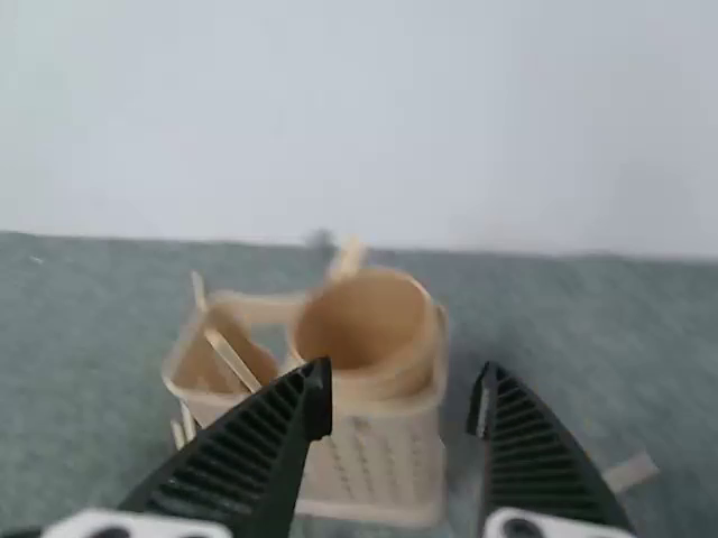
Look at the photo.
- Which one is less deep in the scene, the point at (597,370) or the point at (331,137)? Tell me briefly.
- It's the point at (597,370).
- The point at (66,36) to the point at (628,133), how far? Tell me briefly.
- Best guess: 51.1cm.
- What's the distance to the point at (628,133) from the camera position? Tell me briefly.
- Roughly 43.6cm.
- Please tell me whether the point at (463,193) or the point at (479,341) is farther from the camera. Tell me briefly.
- That would be the point at (463,193).
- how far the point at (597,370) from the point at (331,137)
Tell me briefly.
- About 31.7cm, straight-line.
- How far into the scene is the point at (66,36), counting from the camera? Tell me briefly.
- About 46.4cm.
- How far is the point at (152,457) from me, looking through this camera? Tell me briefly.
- 40.4cm or so.
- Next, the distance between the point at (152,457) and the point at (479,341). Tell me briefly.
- Close to 28.5cm.
